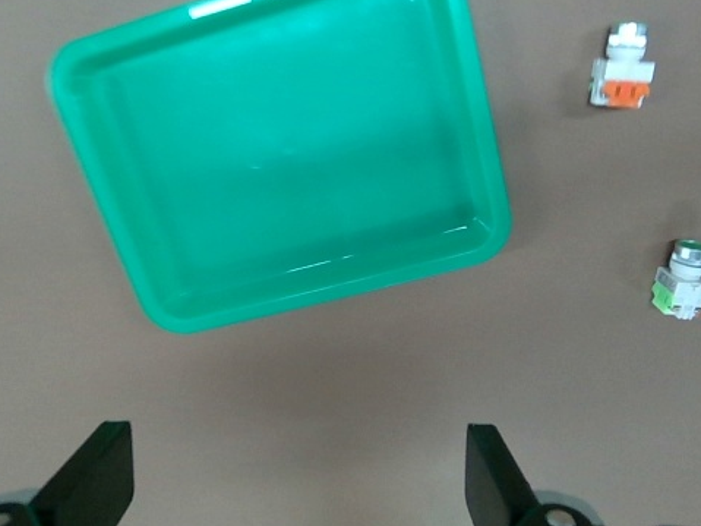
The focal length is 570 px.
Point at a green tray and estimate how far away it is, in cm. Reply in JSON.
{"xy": [281, 135], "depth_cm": 47.4}
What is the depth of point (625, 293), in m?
0.520
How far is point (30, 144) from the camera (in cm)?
48.8
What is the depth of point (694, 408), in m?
0.558
